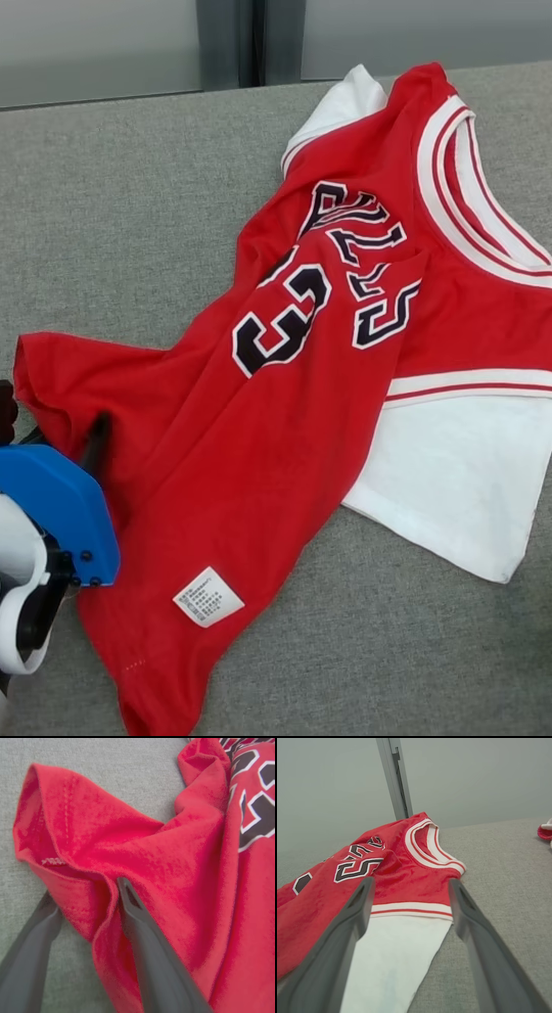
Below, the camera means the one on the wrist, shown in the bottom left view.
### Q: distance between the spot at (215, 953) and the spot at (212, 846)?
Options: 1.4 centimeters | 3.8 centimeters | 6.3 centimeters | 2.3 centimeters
6.3 centimeters

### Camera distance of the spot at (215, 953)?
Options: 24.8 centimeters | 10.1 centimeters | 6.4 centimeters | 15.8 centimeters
10.1 centimeters

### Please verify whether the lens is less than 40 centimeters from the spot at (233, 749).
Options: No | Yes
Yes

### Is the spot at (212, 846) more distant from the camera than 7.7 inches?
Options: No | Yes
No

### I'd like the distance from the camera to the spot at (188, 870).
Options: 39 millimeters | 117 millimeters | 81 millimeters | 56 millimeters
117 millimeters

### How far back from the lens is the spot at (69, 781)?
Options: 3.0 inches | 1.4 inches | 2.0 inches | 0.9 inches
3.0 inches

